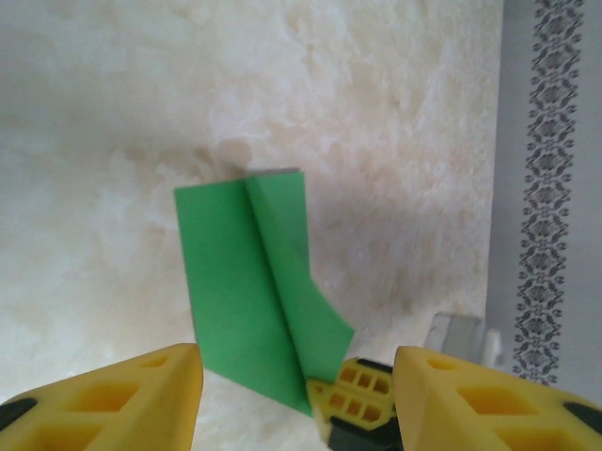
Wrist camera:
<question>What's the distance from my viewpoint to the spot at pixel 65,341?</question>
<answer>About 15.1 centimeters.</answer>
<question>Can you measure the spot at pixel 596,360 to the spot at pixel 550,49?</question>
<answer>About 54.3 centimeters.</answer>
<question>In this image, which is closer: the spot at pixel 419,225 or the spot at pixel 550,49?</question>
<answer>The spot at pixel 419,225.</answer>
